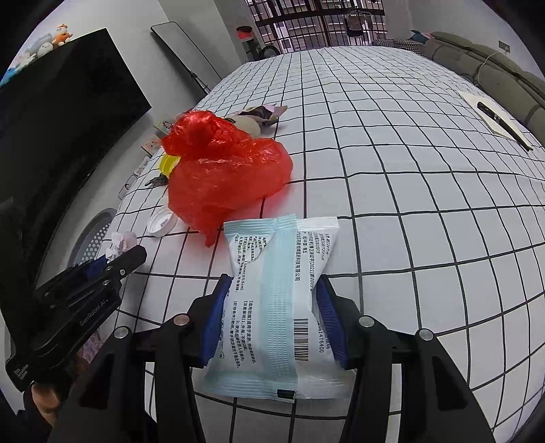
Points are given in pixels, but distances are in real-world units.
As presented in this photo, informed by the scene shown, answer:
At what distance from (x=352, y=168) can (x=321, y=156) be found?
37 millimetres

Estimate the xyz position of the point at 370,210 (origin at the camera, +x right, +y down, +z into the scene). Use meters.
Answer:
(0.075, -0.017, 0.151)

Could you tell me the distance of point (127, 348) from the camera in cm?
5.3

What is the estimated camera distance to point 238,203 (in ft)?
0.54

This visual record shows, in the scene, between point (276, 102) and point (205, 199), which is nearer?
point (205, 199)

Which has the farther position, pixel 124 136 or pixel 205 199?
pixel 124 136

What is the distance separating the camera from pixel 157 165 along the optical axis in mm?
351

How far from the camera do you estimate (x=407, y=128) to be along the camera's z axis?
7.78 inches

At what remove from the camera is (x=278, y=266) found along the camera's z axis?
12.0cm

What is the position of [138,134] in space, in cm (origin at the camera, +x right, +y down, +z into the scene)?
(-92.2, -67.0, 109.0)

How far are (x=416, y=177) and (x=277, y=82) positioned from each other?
47.5cm

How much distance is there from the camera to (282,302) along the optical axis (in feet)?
0.34

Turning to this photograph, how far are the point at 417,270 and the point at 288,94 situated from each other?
40.8 cm

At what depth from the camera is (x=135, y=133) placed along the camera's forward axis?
1.05 metres

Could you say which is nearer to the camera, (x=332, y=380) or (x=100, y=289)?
(x=332, y=380)

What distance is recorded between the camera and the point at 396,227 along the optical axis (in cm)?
13.6

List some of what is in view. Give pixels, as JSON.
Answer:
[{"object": "pen", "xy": [500, 120]}]
